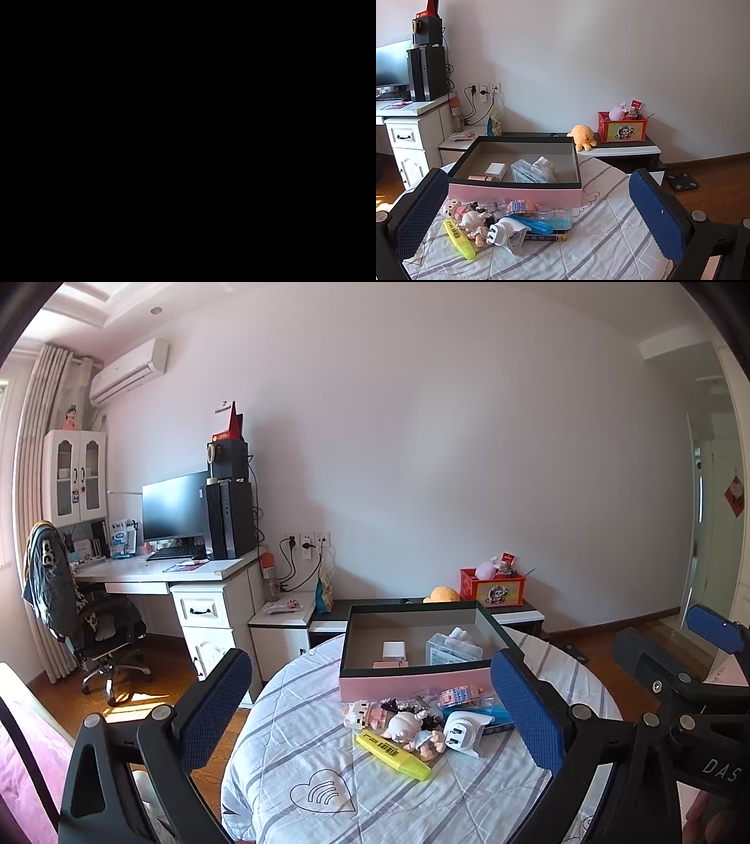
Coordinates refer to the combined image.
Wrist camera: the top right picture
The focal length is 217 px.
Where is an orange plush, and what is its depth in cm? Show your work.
Position in the image: (582, 136)
Edge pixels: (574, 125), (590, 150)
Apparent size = √((590 − 574)² + (150 − 125)²) = 30 px
Real size ≈ 18.7 cm
Distance = focal length × real size ÷ apparent size = 217 × 18.7 ÷ 30 = 135.3 cm
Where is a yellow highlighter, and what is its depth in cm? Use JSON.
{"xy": [459, 238], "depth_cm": 29.4}
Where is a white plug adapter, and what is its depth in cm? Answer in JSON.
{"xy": [506, 232], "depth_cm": 28.0}
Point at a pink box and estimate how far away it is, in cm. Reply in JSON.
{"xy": [517, 190], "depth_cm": 39.2}
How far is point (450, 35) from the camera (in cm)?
153.8
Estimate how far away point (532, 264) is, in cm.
26.2
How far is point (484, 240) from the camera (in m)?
0.31
